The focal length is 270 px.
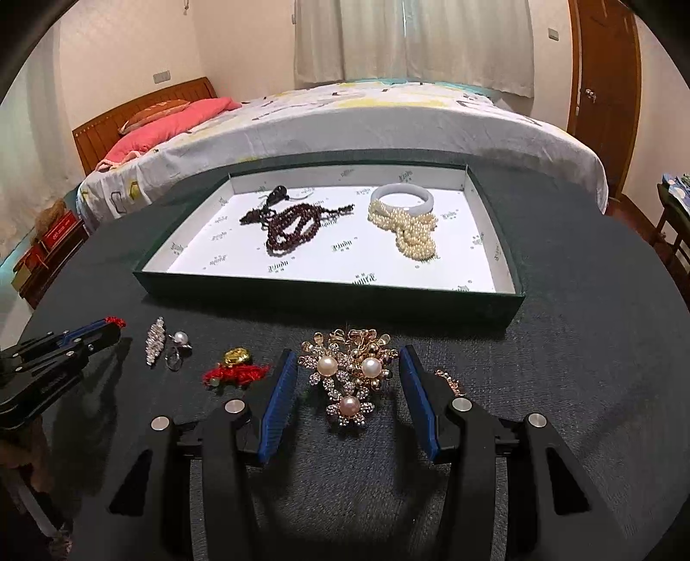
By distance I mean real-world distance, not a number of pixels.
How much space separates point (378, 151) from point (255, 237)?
0.31 meters

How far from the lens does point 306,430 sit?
0.420ft

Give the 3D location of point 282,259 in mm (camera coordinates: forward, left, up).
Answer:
(228, 58, 27)

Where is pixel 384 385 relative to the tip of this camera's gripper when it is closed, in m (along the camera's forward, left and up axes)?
(0.013, -0.019, -0.018)

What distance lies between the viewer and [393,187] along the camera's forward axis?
286 millimetres

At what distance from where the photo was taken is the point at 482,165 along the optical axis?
383mm

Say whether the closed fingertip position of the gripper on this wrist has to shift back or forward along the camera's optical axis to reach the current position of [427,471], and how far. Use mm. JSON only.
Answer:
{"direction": "back", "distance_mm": 24}

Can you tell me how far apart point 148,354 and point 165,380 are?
0.03m

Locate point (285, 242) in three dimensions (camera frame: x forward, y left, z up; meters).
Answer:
(0.234, 0.057, 0.042)

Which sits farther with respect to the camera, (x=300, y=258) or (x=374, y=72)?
(x=374, y=72)

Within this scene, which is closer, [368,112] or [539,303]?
[539,303]

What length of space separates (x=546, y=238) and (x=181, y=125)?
1511 mm

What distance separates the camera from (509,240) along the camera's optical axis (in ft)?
0.73

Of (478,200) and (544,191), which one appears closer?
(478,200)

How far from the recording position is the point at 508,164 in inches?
15.61

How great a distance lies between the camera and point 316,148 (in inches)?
19.28

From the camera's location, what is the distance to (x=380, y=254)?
218mm

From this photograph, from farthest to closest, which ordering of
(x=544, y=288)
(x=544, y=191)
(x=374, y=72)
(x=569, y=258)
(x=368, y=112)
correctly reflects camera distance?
(x=374, y=72) → (x=368, y=112) → (x=544, y=191) → (x=569, y=258) → (x=544, y=288)

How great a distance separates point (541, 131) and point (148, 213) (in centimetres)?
78.5

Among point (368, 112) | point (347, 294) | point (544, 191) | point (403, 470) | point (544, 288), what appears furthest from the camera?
point (368, 112)

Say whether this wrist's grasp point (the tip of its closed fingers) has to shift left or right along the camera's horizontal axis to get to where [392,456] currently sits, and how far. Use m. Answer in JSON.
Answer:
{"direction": "right", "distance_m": 0.021}

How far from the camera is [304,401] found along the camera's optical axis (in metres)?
0.14

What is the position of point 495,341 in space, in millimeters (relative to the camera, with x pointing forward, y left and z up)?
(152, -96, -34)

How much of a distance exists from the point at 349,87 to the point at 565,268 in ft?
4.47

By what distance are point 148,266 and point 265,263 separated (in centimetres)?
13.2

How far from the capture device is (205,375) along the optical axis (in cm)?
14.6

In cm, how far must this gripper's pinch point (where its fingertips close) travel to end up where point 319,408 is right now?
3.5
